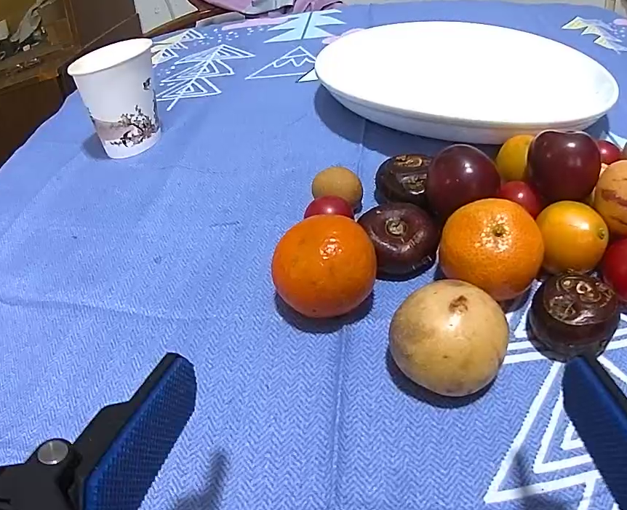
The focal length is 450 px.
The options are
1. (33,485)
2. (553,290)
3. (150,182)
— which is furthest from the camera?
(150,182)

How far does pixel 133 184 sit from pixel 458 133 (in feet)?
0.75

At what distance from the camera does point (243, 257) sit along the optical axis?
23.8cm

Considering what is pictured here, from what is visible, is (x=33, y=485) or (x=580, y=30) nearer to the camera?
(x=33, y=485)

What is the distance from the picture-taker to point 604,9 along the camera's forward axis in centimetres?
56.8

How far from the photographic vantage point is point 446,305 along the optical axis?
0.15m

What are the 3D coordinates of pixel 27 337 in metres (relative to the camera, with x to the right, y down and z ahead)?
(-0.161, 0.047, 0.209)

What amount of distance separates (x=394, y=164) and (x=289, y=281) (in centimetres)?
10.7

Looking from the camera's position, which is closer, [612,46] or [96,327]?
[96,327]

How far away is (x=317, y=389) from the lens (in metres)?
0.18

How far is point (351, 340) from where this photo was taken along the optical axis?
7.59 inches

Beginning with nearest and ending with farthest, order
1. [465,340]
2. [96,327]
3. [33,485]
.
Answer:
1. [33,485]
2. [465,340]
3. [96,327]

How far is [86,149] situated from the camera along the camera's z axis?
360 mm

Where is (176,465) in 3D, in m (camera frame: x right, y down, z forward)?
(-0.056, 0.081, 0.155)

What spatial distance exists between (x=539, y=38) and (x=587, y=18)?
0.955ft

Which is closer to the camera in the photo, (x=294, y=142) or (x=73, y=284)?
(x=73, y=284)

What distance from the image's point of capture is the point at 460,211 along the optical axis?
190 millimetres

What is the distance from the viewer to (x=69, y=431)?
16.8 centimetres

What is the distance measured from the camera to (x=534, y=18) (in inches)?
21.02

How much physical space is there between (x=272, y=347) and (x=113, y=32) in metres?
1.33

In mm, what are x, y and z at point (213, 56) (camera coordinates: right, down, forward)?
(-131, -243, 511)

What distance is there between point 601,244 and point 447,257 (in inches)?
2.97

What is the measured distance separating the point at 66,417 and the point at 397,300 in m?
0.17
